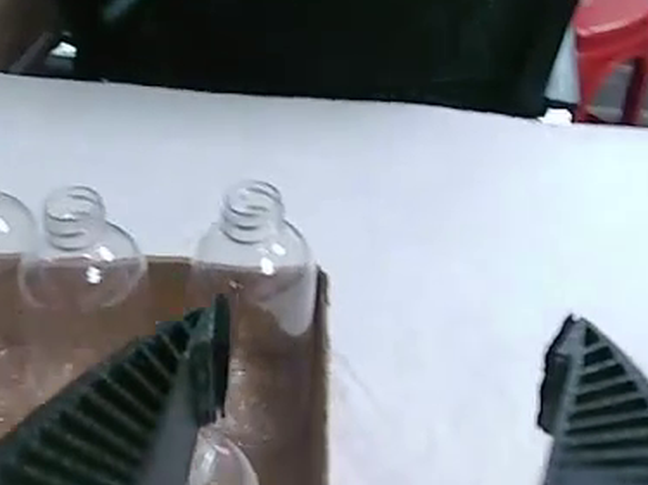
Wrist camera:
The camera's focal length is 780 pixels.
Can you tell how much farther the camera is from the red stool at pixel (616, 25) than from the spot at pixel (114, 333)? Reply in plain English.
The extra depth of the red stool at pixel (616, 25) over the spot at pixel (114, 333) is 1010 millimetres.
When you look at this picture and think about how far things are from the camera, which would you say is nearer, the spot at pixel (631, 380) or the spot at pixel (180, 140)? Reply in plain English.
Of the spot at pixel (631, 380) and the spot at pixel (180, 140), the lower depth value goes to the spot at pixel (631, 380).
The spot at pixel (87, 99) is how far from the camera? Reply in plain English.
The range from the camera to the spot at pixel (87, 99) is 495 millimetres.
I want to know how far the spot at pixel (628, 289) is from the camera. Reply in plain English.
The spot at pixel (628, 289) has a depth from the camera of 386 millimetres.
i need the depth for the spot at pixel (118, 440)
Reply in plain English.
From where the picture was taken, the spot at pixel (118, 440) is about 97 millimetres away.
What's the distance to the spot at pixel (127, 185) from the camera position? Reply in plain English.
The estimated depth of the spot at pixel (127, 185) from the camera is 429 millimetres.
